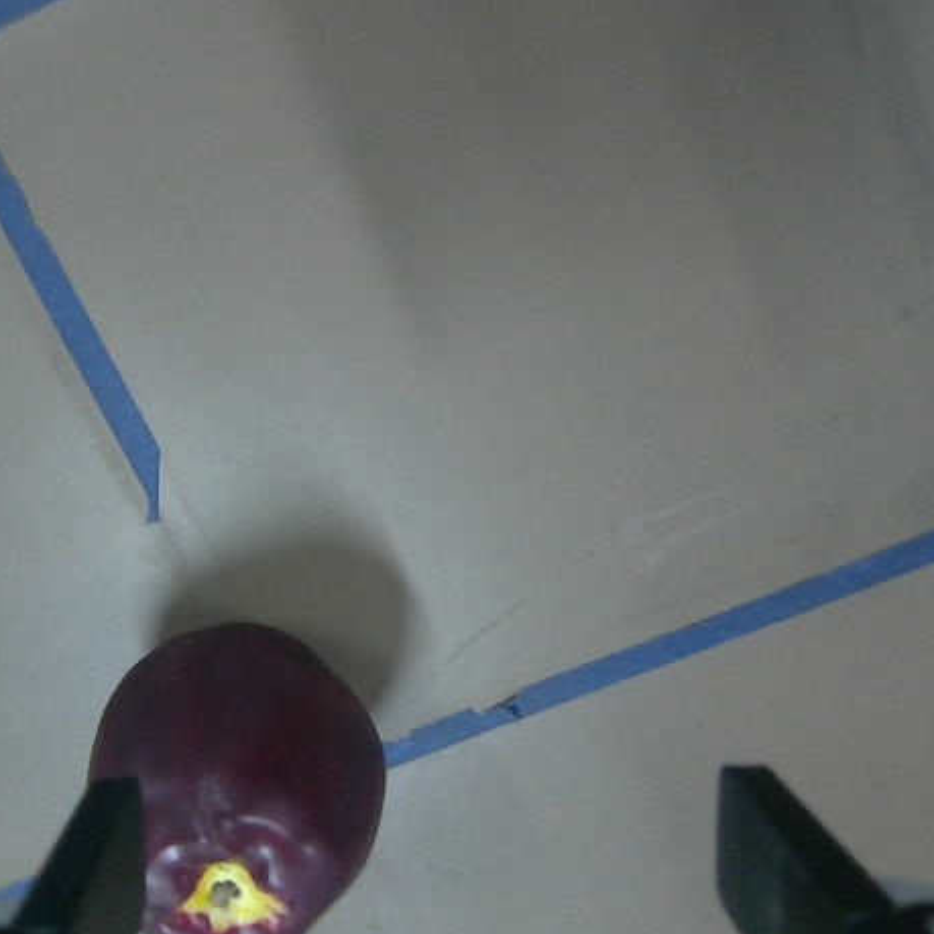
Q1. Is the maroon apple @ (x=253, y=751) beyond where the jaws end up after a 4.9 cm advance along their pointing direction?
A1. Yes.

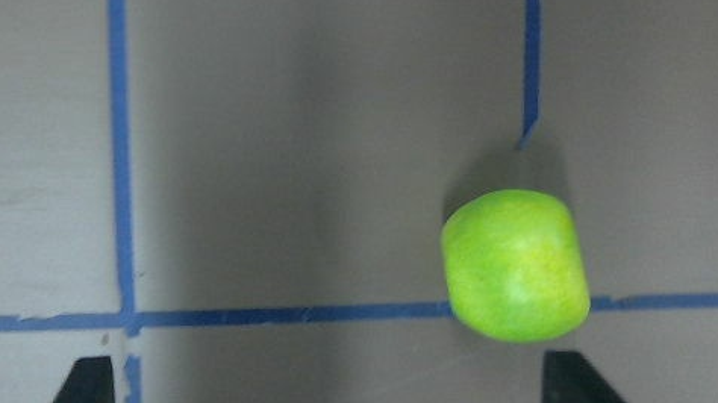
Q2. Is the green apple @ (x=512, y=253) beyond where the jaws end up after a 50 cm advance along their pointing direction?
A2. No.

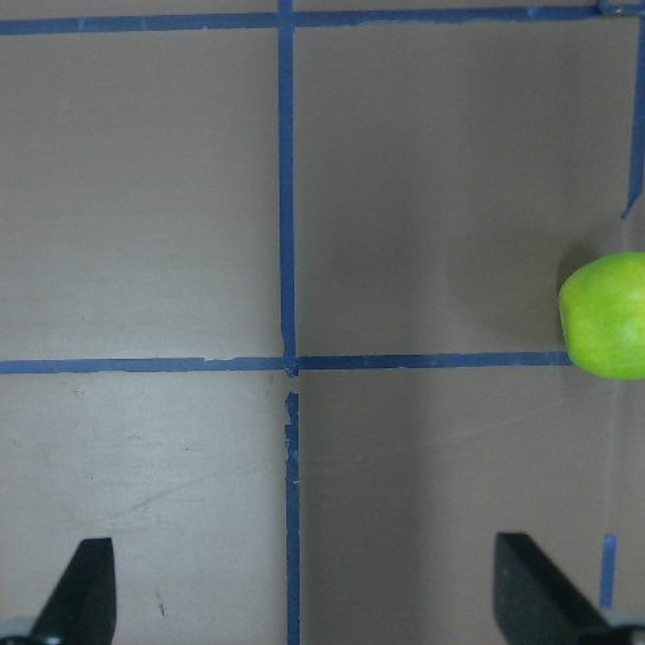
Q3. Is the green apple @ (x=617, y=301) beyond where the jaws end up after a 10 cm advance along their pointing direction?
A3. Yes.

